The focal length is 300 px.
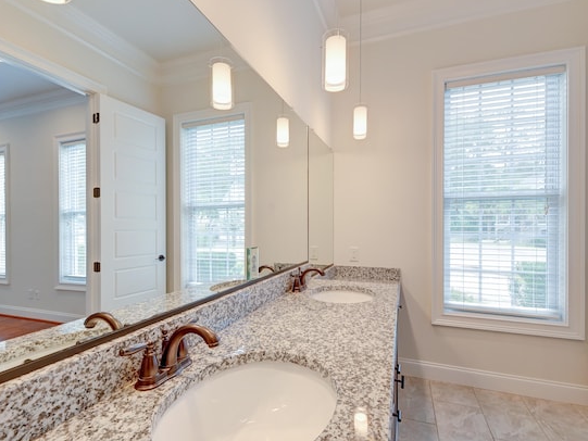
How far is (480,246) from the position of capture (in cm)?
229

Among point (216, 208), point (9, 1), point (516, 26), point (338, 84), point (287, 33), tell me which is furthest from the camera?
point (516, 26)

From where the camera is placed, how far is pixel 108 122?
2.70 ft

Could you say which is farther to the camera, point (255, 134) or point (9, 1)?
point (255, 134)

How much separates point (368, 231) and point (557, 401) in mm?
1707

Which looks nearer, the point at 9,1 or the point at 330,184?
the point at 9,1

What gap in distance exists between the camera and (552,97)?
2.14 meters

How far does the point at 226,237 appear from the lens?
136 centimetres

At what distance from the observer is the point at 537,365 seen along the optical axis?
2153 mm

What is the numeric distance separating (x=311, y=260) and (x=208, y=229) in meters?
1.23

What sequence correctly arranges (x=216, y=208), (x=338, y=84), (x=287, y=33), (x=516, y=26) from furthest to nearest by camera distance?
(x=516, y=26), (x=287, y=33), (x=338, y=84), (x=216, y=208)

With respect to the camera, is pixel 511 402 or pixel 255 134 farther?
pixel 511 402

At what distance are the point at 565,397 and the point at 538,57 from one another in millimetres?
2345

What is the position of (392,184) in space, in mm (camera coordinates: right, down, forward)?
(807, -297, 2485)

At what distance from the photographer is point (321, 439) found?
56 centimetres

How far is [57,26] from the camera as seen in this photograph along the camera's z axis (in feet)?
2.14

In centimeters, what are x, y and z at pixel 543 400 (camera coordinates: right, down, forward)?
(173, 125, 211)

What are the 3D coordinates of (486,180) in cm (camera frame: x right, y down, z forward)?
(143, -30, 227)

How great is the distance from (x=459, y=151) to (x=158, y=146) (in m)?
2.19

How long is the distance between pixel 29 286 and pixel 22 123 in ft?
1.09

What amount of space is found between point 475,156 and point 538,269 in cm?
92

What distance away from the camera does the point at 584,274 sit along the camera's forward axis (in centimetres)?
203

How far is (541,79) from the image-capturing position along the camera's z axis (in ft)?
7.08
